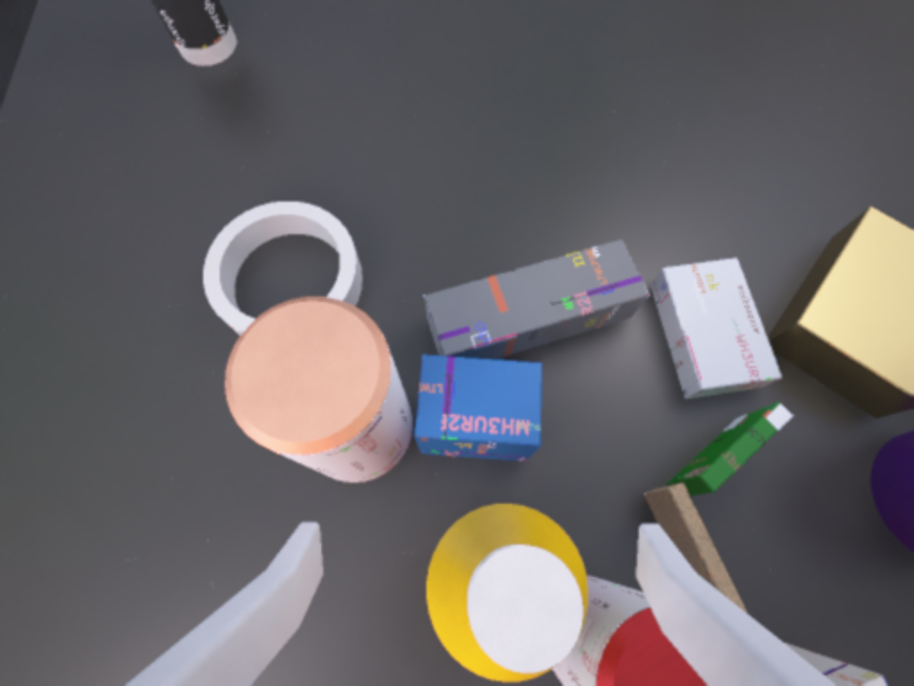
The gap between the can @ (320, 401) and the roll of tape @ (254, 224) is 30 millimeters.
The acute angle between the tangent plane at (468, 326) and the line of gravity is 90 deg.
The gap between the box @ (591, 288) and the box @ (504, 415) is 8 millimeters.
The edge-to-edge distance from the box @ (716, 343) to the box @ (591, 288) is 19 millimeters.
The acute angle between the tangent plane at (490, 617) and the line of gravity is 90 deg.
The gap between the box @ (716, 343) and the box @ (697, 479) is 17 millimeters.
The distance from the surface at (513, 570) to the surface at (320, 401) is 100 millimeters.
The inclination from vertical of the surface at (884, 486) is 5 deg.
